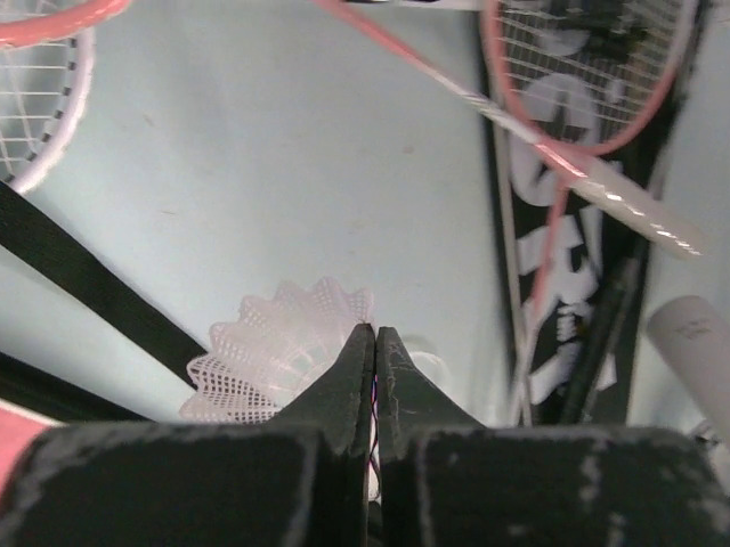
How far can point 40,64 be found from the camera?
188 mm

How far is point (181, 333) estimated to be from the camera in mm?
246

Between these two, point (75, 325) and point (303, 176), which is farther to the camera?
point (303, 176)

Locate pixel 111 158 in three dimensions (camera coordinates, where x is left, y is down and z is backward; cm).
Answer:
(10.9, -4.9, -21.4)

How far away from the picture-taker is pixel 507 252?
1.130ft

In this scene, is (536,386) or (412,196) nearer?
(412,196)

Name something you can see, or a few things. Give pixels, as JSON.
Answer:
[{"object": "white shuttlecock", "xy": [278, 348]}]

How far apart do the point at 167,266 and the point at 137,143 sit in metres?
0.057

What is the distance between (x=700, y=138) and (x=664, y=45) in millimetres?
176

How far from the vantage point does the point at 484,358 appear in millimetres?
376

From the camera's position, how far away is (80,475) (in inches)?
1.28

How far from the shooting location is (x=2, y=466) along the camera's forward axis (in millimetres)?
205

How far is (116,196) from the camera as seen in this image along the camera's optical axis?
0.714 ft

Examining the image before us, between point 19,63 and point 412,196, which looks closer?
point 19,63

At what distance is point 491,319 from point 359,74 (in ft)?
0.663

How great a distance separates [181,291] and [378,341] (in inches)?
5.86

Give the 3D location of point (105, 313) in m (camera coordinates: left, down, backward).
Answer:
(0.116, 0.018, -0.224)

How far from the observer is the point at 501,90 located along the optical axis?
0.291 metres
